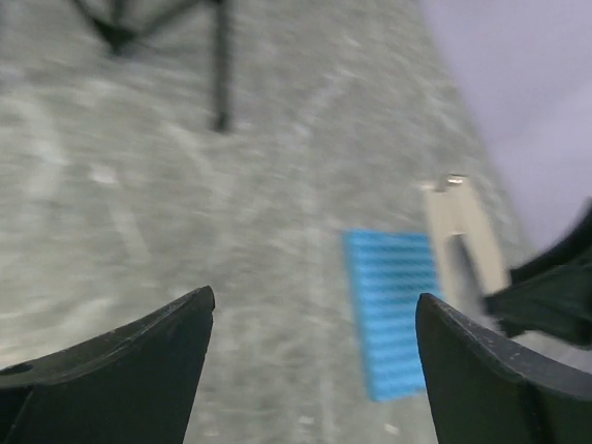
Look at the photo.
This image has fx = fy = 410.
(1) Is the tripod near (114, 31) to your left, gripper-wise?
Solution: Yes.
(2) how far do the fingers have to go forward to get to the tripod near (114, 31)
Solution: 30.0 cm.
